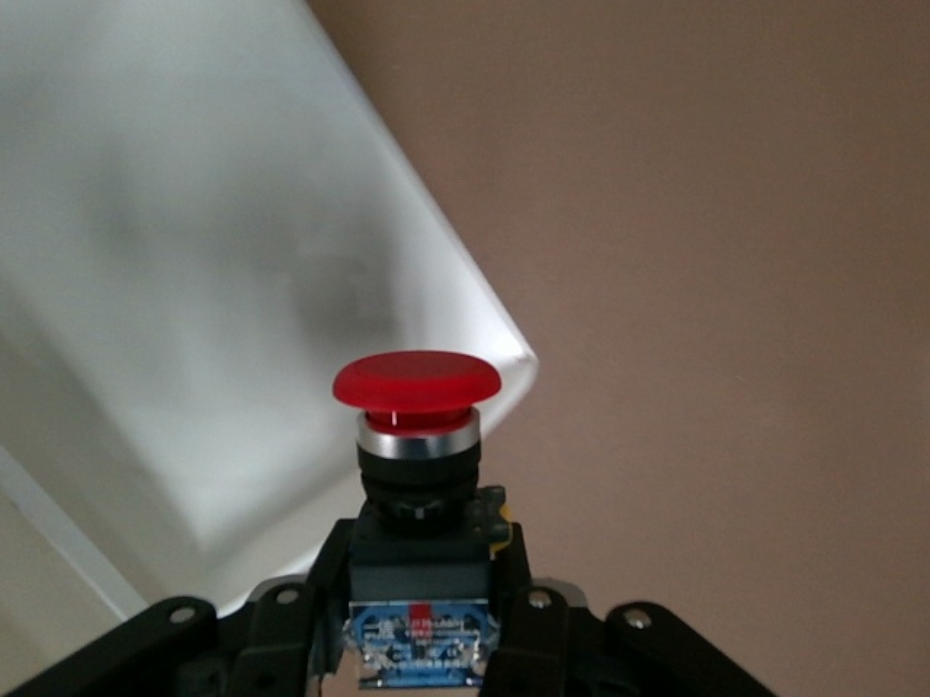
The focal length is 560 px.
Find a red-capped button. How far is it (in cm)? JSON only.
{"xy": [409, 391], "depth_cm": 12.5}
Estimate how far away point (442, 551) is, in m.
0.127
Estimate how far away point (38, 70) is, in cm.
23.0
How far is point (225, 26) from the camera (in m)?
0.231
